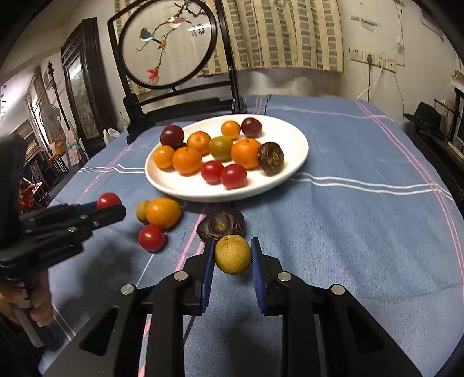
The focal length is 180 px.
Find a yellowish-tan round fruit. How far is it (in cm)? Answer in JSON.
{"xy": [232, 254], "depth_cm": 10.5}
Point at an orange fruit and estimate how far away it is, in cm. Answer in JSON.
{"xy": [163, 212], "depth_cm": 18.4}
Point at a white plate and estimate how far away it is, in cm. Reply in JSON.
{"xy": [293, 169], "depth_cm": 19.1}
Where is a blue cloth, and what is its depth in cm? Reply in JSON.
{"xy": [362, 226], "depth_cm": 15.3}
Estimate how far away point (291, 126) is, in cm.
28.4
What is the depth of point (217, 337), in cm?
10.7
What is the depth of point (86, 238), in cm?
10.3
